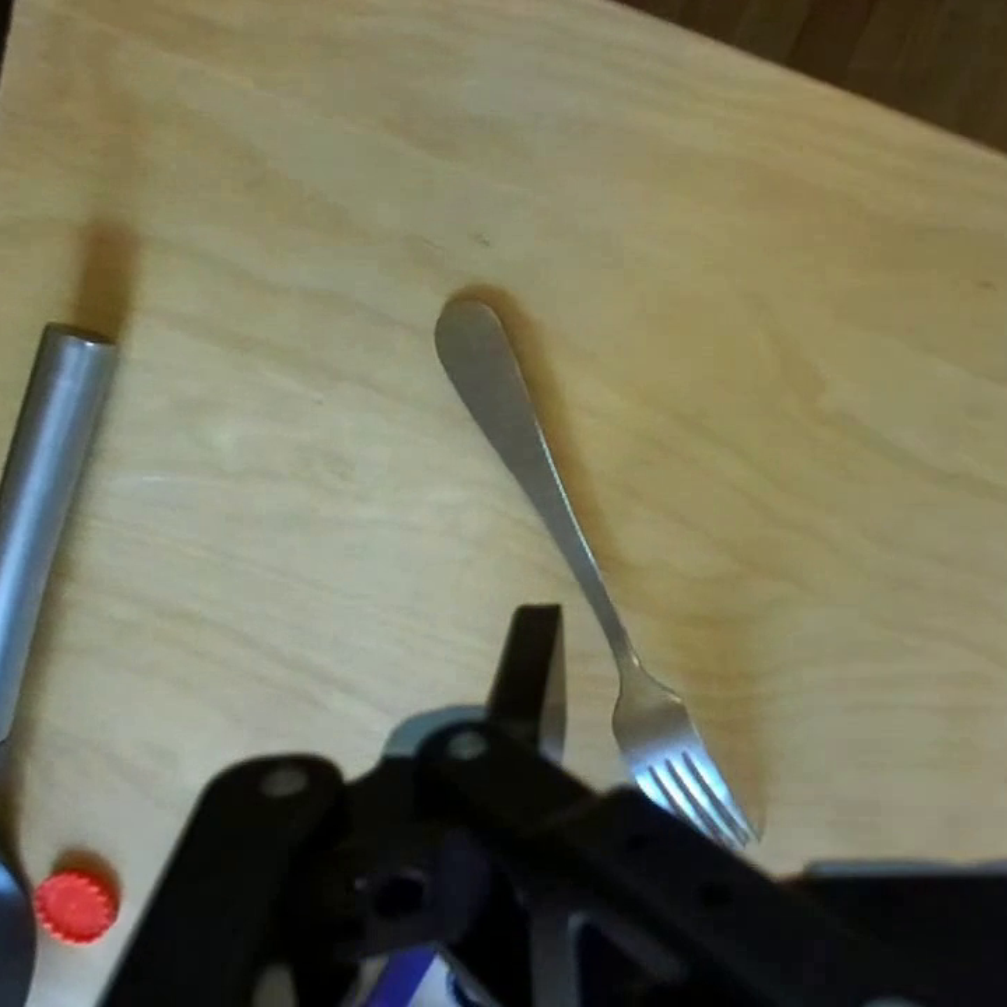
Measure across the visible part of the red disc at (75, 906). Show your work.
True span ≈ 3.2 cm
Edges: (47, 878), (104, 934)
Apparent span = √((104 - 47)² + (934 - 878)²) = 80 px
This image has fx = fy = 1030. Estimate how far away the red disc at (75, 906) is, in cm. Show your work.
Depth = focal length · true span / apparent span = 1030 · 3.2 / 80 = 41.2 cm
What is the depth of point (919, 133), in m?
0.304
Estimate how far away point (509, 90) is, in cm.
31.8
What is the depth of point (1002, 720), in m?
0.339
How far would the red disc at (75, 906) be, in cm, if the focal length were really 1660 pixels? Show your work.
Depth = focal length · true span / apparent span = 1660 · 3.2 / 80 = 66.4 cm
